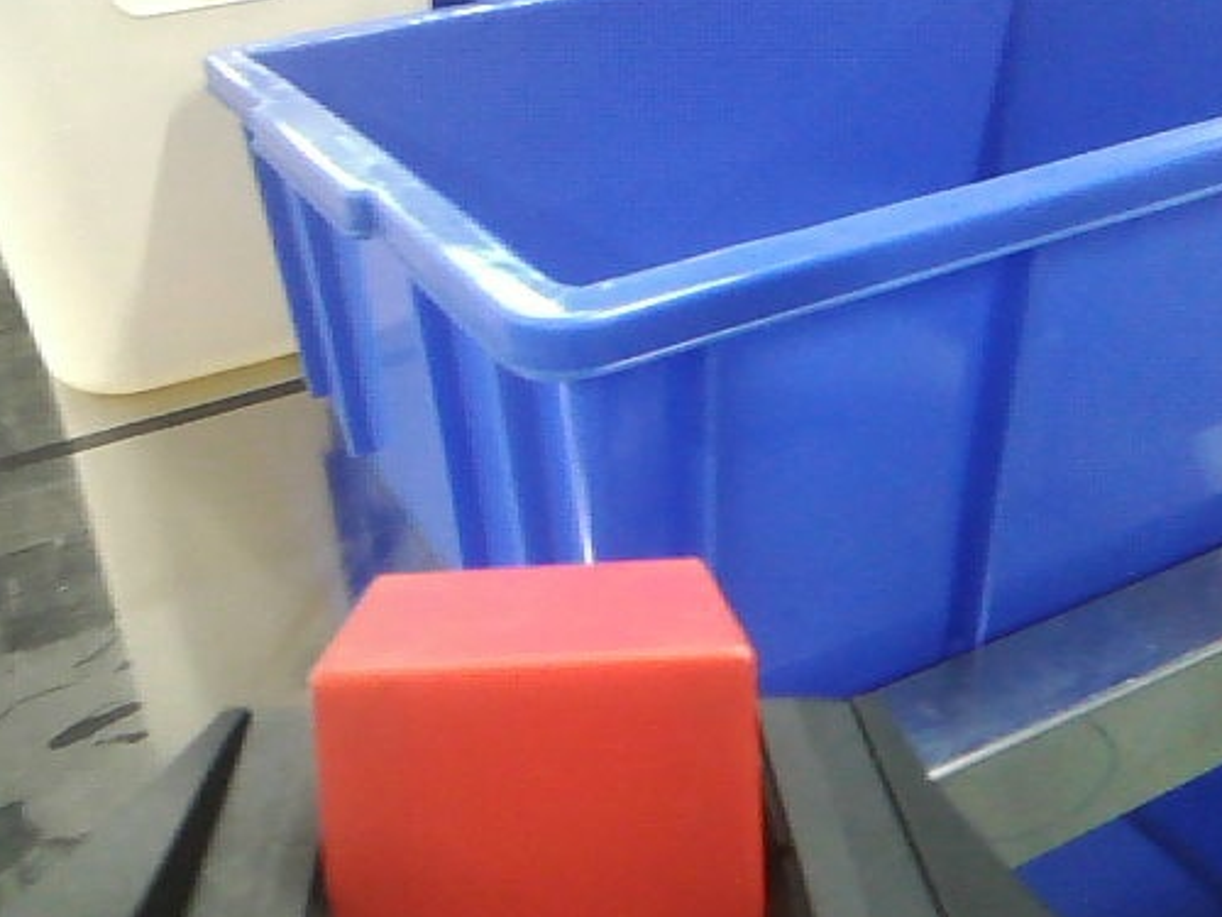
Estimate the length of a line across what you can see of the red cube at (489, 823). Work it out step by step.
Real size ≈ 3.3 cm
Edges: (324, 833), (761, 809)
Apparent size = √((761 - 324)² + (833 - 809)²) = 438 px
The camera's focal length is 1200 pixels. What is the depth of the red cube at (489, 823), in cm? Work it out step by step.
Depth = focal length · real size / apparent size = 1200 · 3.3 / 438 = 9.0 cm
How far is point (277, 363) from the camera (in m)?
0.64
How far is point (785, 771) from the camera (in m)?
0.10
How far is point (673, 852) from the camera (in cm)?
9.4
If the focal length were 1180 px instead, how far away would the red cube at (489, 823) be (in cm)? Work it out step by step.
Depth = focal length · real size / apparent size = 1180 · 3.3 / 438 = 8.9 cm
